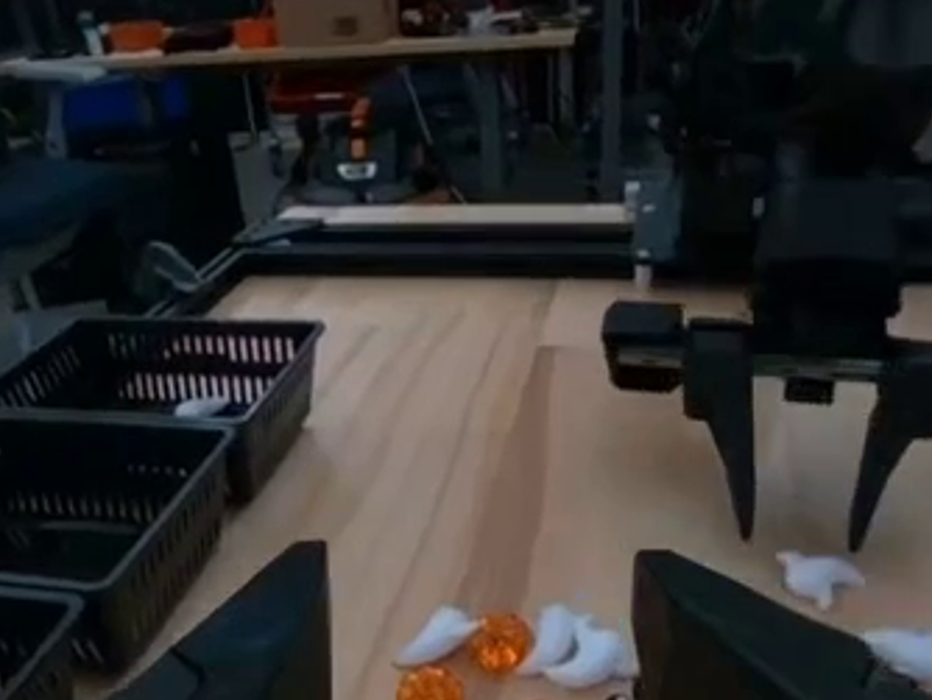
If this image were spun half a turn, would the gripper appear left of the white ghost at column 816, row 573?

no

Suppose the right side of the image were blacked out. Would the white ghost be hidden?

yes

